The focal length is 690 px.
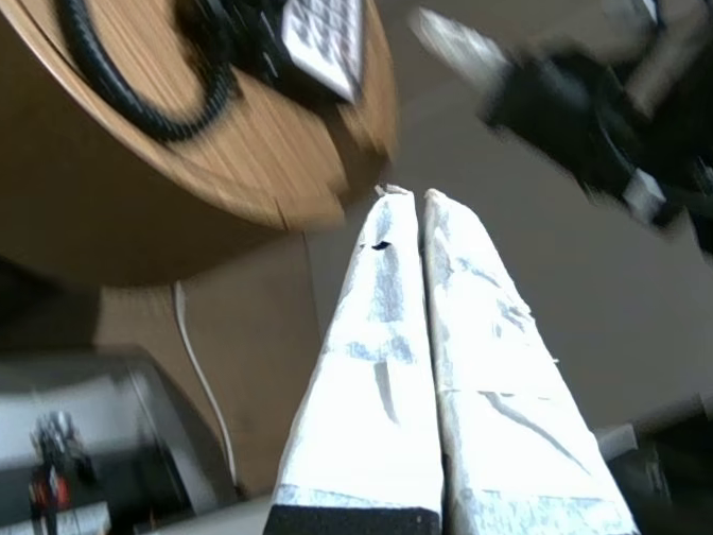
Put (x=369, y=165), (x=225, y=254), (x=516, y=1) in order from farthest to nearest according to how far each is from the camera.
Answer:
(x=516, y=1) > (x=369, y=165) > (x=225, y=254)

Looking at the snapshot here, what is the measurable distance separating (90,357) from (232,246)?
0.35 meters

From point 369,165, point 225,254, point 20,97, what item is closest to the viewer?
point 20,97

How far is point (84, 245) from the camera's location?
436mm

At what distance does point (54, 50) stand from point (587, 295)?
0.96 metres

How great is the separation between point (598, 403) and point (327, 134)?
2.555ft

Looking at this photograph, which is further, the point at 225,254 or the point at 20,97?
the point at 225,254

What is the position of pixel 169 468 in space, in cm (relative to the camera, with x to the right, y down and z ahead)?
(-21.0, 22.8, 78.5)

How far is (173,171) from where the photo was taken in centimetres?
36.8

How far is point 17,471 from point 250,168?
0.41 meters

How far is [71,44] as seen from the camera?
33.8 cm

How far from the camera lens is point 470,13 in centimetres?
110.4

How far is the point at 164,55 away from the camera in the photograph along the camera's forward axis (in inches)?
15.84

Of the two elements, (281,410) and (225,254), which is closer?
(225,254)

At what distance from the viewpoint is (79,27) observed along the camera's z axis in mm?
339

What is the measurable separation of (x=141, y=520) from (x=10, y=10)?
580 mm

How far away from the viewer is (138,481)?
2.453 feet

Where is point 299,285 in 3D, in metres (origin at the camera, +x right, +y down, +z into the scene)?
(-0.113, 0.038, 1.417)

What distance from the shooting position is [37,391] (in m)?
0.68

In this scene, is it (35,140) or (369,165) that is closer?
(35,140)

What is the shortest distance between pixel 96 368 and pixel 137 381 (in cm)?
5.4

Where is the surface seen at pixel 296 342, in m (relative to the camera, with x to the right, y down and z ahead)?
(-0.116, 0.150, 1.375)

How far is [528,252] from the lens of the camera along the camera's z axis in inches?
46.97
